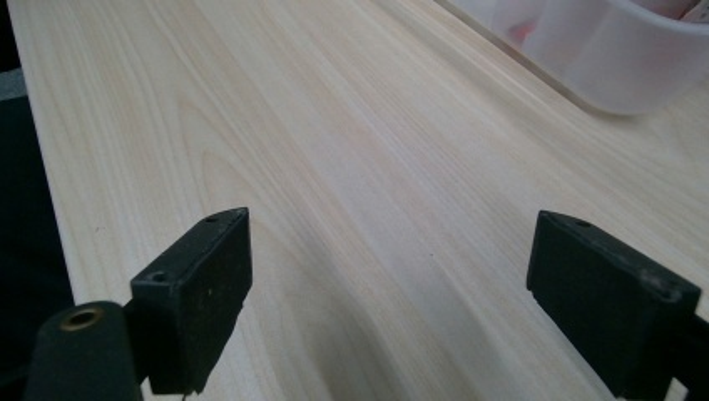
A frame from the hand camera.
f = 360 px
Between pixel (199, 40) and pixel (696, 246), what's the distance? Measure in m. approx. 0.26m
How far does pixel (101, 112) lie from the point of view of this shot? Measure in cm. approx. 19cm
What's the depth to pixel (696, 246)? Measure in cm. approx. 13cm
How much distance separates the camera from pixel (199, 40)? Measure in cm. approx. 22cm
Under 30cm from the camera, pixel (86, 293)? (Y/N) Y
